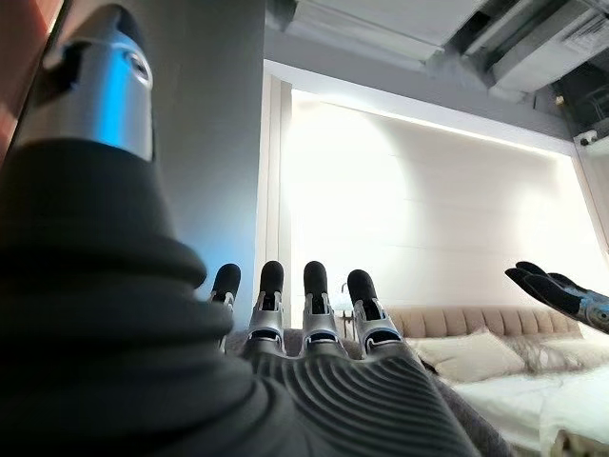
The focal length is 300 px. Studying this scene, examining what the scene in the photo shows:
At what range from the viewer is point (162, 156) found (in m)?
1.02

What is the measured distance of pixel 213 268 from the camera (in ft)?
3.08
